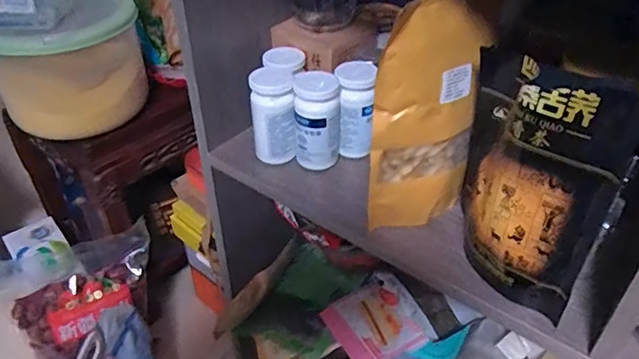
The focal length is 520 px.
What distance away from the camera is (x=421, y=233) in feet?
1.772

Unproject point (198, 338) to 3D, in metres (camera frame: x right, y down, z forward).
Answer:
(-0.297, 0.391, 1.283)

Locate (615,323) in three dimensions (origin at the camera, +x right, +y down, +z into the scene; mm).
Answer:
(220, 108, 389)

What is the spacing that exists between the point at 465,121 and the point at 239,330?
52.7 cm

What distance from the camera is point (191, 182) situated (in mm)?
1218

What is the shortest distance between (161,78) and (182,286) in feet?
1.812

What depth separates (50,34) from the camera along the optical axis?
0.876 meters

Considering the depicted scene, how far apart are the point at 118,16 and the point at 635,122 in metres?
0.875

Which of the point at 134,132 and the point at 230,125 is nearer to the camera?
the point at 230,125

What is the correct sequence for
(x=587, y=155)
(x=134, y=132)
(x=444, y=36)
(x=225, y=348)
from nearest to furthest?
(x=587, y=155)
(x=444, y=36)
(x=134, y=132)
(x=225, y=348)

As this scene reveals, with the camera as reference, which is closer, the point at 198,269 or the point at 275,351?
the point at 275,351

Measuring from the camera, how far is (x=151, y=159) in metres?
1.118

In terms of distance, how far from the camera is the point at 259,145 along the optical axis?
0.606 m

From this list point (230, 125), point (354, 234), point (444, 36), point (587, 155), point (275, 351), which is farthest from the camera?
point (275, 351)

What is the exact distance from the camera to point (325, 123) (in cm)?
57.5

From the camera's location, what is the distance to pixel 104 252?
111.2 cm

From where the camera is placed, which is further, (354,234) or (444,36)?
(354,234)

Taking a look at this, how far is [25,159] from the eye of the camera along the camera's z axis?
128.7 cm

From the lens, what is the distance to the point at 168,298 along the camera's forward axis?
1.362 metres

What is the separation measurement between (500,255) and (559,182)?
0.094m

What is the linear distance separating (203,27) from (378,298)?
425 millimetres

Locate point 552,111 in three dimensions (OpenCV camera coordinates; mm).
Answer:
(161, -47, 361)

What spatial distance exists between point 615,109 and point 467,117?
164 mm
